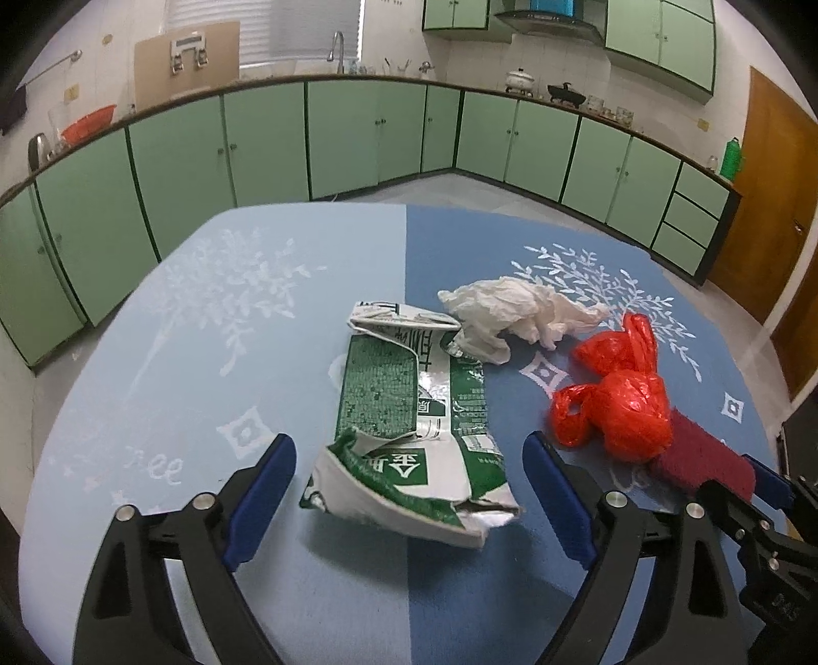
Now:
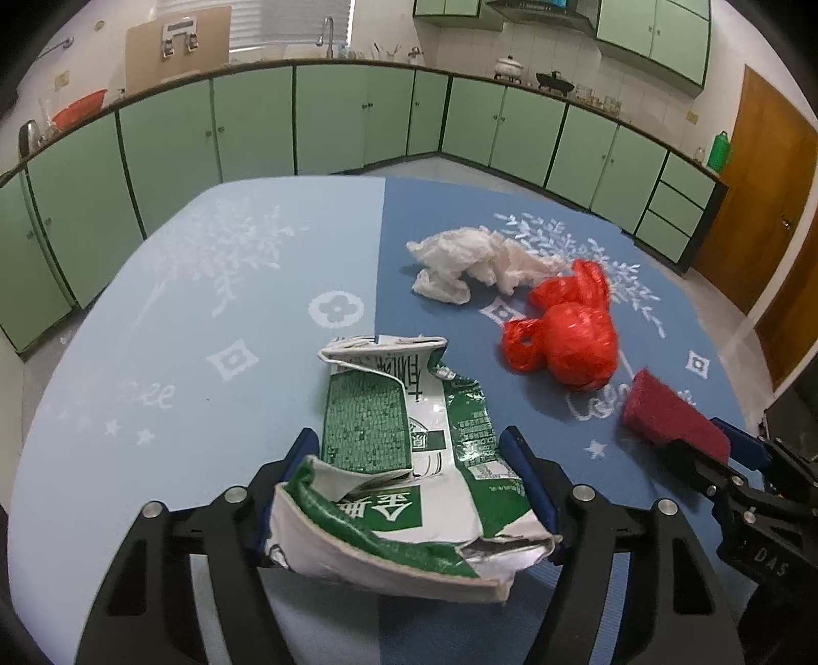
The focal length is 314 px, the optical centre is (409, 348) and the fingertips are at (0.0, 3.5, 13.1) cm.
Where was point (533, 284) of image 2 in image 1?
[576, 335]
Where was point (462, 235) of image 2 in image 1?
[503, 288]
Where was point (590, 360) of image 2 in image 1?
[649, 439]
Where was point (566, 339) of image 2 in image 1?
[625, 417]
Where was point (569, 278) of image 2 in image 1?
[617, 334]
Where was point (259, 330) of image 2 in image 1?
[272, 392]
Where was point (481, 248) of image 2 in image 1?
[525, 304]
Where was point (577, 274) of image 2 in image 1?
[628, 332]
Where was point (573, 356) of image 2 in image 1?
[633, 437]
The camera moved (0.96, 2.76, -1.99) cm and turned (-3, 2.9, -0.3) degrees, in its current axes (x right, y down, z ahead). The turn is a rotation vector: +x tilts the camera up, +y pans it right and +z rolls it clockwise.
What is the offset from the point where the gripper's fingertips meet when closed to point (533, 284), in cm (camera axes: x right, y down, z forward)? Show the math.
Same point in image 1: (576, 335)
Lens distortion: too large to triangulate
Depth by eye ≈ 20.6 cm
Right of the camera ≈ 8.7 cm
Down from the camera ≈ -4.5 cm
From the fingertips = (right, down, depth) − fingertips = (8.7, -4.5, 20.6) − (0.0, 3.5, 13.1) = (8.7, -8.0, 7.5) cm
Would closing now pinch that exact spot? no
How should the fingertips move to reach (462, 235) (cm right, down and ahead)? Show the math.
Same point in image 1: (503, 288)
Lens distortion: too large to triangulate
Depth by eye ≈ 17.6 cm
Right of the camera ≈ 3.2 cm
Down from the camera ≈ -6.7 cm
From the fingertips = (right, down, depth) − fingertips = (3.2, -6.7, 17.6) − (0.0, 3.5, 13.1) = (3.2, -10.2, 4.5) cm
Would closing now pinch that exact spot? no
